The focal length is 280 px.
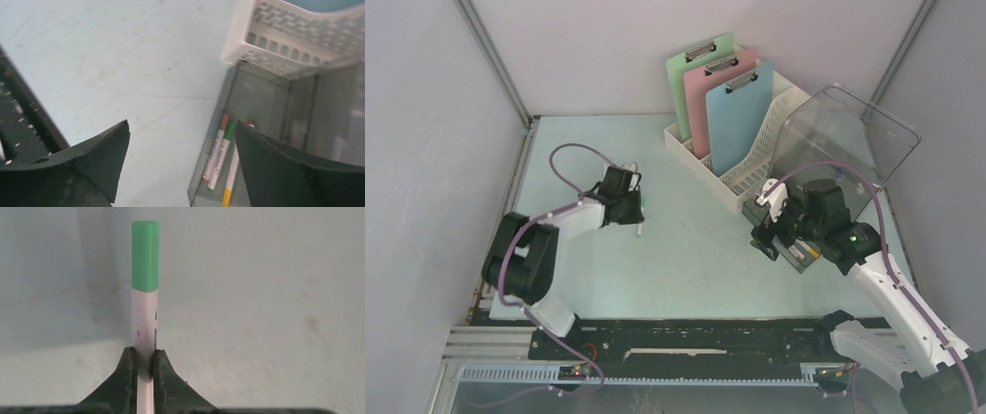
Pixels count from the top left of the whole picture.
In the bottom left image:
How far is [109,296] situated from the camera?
150 mm

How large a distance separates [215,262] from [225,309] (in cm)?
3.0

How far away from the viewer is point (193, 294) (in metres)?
0.17

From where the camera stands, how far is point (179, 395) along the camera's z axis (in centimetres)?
8.4

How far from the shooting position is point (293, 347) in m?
0.20

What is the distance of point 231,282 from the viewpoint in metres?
0.17

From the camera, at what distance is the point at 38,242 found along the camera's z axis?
0.13 metres

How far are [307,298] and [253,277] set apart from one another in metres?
0.04

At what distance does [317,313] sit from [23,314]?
185 millimetres

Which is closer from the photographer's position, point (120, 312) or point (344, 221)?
point (120, 312)

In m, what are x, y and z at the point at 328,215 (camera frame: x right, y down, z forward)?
(0.088, -0.057, 0.182)

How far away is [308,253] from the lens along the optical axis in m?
0.18

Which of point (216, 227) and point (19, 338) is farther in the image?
point (216, 227)

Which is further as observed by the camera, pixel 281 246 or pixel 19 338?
pixel 281 246

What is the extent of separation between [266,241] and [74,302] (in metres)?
0.12

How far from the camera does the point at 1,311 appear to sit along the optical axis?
133 mm

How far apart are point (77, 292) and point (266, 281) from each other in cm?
11.3

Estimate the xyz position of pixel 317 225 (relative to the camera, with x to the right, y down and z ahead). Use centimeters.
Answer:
(8.2, -5.1, 18.1)

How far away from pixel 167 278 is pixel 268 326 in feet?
0.25

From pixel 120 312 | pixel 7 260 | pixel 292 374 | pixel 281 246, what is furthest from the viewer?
pixel 292 374

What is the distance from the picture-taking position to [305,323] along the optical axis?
0.654 ft

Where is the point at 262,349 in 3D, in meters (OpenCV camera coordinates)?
(0.053, 0.026, 0.194)

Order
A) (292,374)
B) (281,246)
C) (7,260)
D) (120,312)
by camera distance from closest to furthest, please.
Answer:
1. (7,260)
2. (120,312)
3. (281,246)
4. (292,374)
